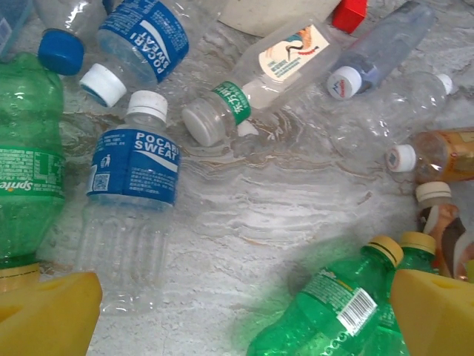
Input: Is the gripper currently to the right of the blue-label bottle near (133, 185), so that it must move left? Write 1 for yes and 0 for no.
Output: 1
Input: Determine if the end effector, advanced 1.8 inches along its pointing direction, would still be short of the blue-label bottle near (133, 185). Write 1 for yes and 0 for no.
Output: 1
